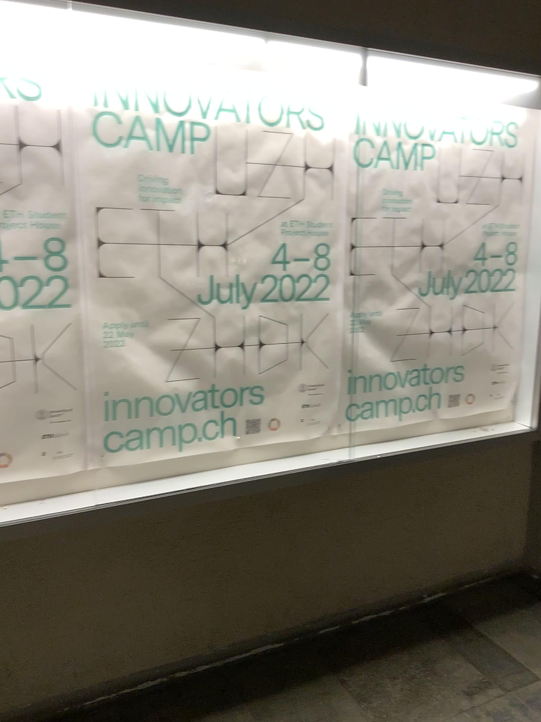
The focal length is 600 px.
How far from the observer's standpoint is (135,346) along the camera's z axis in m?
1.89

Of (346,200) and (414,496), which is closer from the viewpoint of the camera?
(346,200)

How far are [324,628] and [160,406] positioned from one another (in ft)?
3.90

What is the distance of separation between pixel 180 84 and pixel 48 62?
1.23ft

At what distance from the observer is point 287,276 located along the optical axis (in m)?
2.08

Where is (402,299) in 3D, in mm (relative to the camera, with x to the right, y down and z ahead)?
(510, -206, 2297)

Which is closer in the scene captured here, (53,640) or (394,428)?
(53,640)

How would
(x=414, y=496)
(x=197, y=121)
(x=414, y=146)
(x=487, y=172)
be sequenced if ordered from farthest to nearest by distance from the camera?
(x=414, y=496) > (x=487, y=172) > (x=414, y=146) > (x=197, y=121)

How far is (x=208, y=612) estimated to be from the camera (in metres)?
2.21

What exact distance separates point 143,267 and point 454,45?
1427 mm

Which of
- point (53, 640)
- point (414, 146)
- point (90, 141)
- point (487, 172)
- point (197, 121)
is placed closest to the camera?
point (90, 141)

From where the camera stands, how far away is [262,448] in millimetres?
2154

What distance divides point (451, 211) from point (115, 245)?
129cm

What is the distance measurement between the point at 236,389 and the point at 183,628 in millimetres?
901

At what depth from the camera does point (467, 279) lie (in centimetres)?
241

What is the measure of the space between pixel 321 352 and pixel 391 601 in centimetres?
118

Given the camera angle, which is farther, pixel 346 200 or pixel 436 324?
pixel 436 324

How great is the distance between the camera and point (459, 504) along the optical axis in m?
2.66

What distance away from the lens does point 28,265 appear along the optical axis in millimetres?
1727

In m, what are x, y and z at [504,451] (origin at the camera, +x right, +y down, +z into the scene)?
(1.07, 0.45, 2.73)

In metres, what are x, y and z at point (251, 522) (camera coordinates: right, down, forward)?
(-0.07, 0.62, 2.22)

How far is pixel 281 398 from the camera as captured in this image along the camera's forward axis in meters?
2.15

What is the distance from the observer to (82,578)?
198 centimetres
